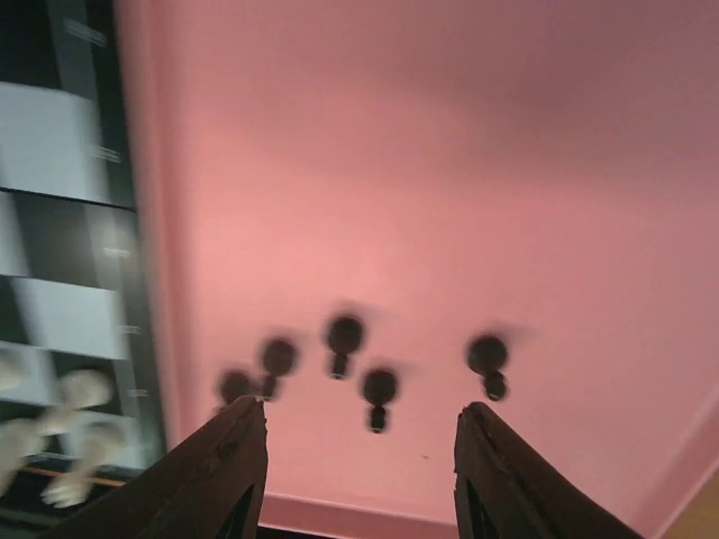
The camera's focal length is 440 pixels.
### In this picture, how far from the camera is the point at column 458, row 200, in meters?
Roughly 0.141m

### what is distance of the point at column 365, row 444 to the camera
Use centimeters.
Roughly 19.8cm

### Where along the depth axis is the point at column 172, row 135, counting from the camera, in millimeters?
Roughly 134mm

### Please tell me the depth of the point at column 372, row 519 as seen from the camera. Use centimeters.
Roughly 21.9cm

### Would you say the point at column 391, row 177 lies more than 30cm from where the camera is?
No

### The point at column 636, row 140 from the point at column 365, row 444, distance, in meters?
Roughly 0.157m

